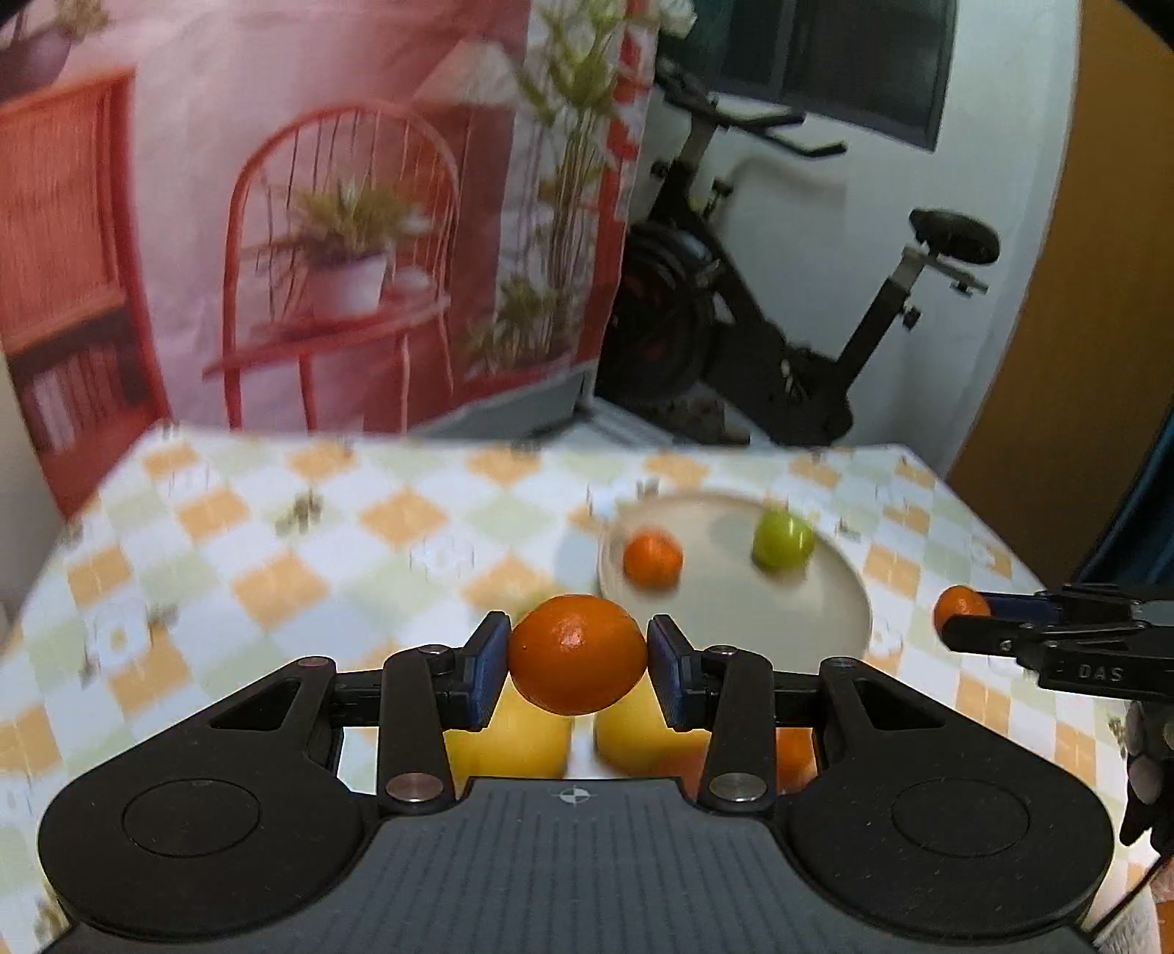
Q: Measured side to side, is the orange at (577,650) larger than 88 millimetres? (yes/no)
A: no
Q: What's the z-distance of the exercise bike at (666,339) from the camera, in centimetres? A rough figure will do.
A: Maybe 137 centimetres.
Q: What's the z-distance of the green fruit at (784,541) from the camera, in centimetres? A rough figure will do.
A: Its depth is about 38 centimetres.
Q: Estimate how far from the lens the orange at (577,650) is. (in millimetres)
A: The orange at (577,650) sits about 138 millimetres away.
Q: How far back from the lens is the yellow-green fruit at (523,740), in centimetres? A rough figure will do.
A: That's 22 centimetres.
